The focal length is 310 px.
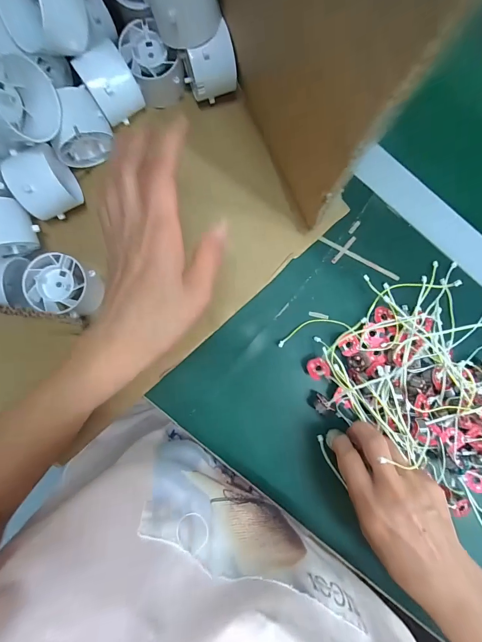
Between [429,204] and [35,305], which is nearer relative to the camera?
[35,305]

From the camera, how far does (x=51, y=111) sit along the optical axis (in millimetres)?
228

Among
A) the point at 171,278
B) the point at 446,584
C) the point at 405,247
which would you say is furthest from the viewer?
the point at 405,247

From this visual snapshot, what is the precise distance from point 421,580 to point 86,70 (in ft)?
1.47

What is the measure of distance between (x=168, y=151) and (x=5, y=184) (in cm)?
14.9

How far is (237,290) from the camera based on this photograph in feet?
0.95

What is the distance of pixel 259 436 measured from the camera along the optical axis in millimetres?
301

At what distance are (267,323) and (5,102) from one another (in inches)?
10.13

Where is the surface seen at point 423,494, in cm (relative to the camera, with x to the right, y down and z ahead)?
(13.7, 13.0, 23.1)

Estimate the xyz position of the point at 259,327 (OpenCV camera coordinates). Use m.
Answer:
(0.018, 0.006, 0.295)

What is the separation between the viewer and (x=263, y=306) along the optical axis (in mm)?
295

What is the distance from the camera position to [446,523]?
22.7cm

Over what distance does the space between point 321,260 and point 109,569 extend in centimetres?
27.1

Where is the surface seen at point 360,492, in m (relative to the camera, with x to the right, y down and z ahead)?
(0.092, 0.132, 0.237)

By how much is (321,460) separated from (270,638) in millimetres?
176

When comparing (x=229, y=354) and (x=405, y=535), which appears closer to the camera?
(x=405, y=535)

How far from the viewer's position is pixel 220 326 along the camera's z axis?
11.41 inches

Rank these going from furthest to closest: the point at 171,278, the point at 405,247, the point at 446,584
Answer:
1. the point at 405,247
2. the point at 446,584
3. the point at 171,278

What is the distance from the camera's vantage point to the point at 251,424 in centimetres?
30.0

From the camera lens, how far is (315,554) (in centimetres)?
20.6

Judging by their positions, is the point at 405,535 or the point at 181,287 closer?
the point at 181,287

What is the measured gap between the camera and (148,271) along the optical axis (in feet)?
0.58
